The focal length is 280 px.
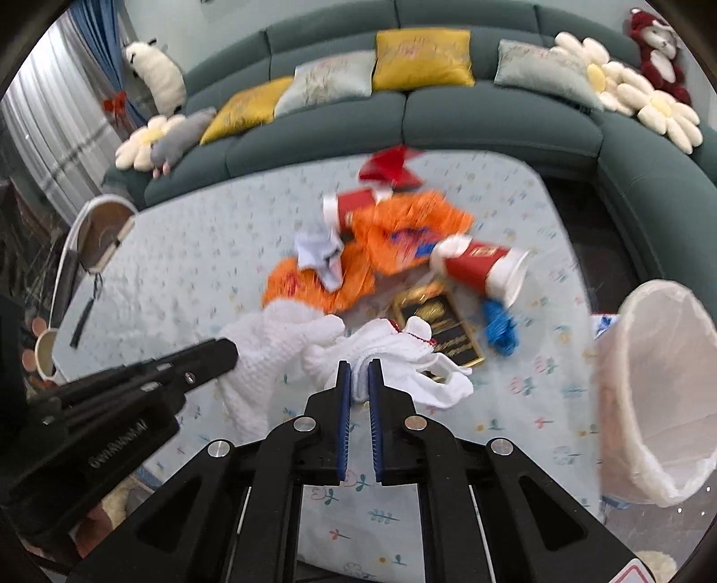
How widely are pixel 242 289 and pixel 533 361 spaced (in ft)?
1.120

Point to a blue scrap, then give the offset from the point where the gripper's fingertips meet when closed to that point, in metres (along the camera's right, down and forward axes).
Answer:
(500, 327), offset (0.118, -0.015, 0.085)

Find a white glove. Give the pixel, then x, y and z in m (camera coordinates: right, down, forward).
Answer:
(403, 350), at (0.022, 0.025, 0.140)

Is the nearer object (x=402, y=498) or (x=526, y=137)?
(x=402, y=498)

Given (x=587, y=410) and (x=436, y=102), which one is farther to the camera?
(x=436, y=102)

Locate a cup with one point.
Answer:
(45, 354)

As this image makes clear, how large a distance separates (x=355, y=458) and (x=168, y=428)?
0.545 feet

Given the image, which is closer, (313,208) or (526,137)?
(313,208)

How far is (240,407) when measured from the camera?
148 millimetres

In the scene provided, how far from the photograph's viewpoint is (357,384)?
0.129 m

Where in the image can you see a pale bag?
(650, 404)

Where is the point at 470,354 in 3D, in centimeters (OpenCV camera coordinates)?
(9.3, 4.4, 21.9)

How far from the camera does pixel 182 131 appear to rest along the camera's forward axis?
100.0 centimetres

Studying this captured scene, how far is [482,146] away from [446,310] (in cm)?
72.4

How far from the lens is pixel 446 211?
305mm

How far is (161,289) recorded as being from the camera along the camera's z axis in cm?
39.9

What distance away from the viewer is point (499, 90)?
67.4cm

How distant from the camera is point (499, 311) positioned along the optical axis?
22.8 centimetres

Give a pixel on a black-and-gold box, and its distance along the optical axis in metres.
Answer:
(444, 332), 0.235 metres

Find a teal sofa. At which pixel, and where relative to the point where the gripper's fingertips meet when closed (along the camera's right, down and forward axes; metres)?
(448, 121), offset (0.267, -0.582, 0.554)

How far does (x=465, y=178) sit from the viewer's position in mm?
371

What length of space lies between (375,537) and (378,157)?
406 mm

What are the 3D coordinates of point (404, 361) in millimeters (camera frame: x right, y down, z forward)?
(23, 30, 138)
